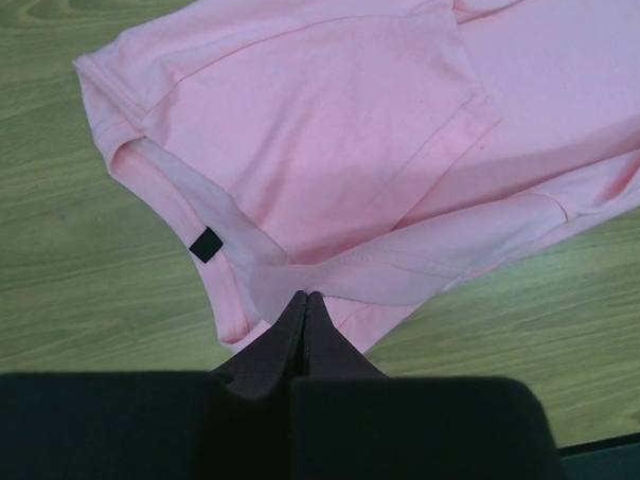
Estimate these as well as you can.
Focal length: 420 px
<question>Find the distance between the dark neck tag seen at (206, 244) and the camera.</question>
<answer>Estimated at 286 millimetres.</answer>
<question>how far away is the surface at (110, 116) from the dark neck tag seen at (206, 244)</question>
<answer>approx 102 millimetres</answer>
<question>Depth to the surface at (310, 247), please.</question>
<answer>The depth is 290 millimetres.</answer>
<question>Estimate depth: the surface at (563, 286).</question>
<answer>Maybe 301 millimetres.</answer>
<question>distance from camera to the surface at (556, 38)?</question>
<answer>Depth: 272 millimetres.</answer>
